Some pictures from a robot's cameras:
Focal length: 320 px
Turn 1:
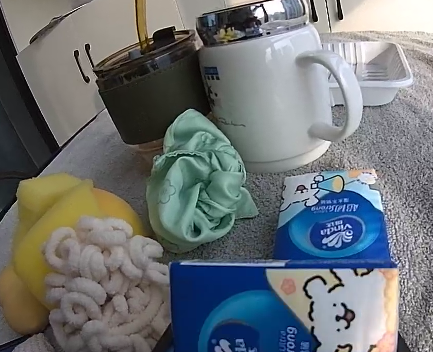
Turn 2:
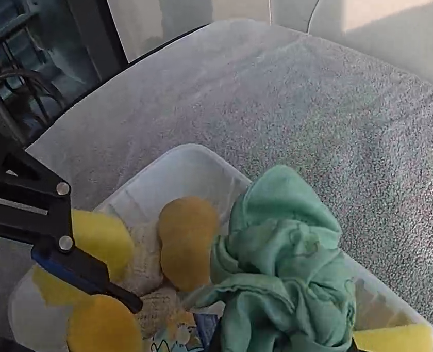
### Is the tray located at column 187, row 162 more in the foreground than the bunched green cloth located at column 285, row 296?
no

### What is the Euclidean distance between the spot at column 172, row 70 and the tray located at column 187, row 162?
8.3 inches

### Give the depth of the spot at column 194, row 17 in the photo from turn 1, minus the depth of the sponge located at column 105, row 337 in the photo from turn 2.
26.9 inches

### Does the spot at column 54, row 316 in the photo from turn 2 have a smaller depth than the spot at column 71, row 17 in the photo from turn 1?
yes

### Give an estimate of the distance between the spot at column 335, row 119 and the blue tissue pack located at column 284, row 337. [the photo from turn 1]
9.1 inches

